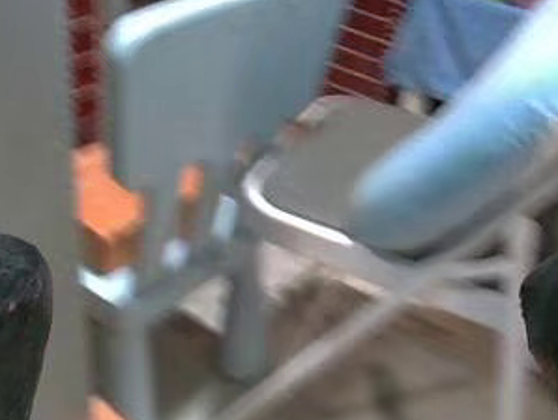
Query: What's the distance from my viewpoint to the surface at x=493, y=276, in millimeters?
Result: 752 millimeters
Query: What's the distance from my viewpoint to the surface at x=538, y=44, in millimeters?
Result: 730 millimeters
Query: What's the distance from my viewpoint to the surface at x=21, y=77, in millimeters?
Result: 491 millimeters
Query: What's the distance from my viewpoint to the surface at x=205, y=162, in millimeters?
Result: 834 millimeters
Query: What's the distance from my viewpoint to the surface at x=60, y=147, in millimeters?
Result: 546 millimeters
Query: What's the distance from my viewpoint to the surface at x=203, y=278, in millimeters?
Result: 938 millimeters
